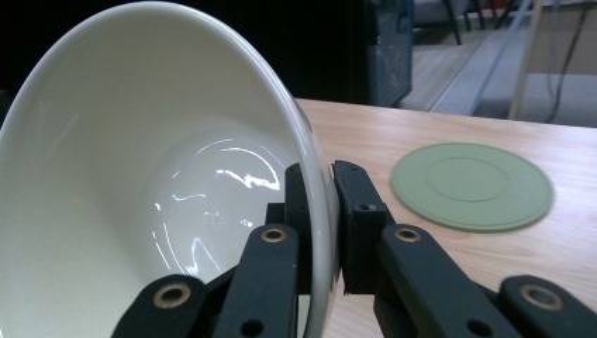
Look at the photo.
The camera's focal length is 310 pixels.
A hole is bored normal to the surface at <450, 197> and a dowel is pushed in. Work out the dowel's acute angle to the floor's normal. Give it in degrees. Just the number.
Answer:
1
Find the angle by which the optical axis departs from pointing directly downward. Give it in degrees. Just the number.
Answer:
57
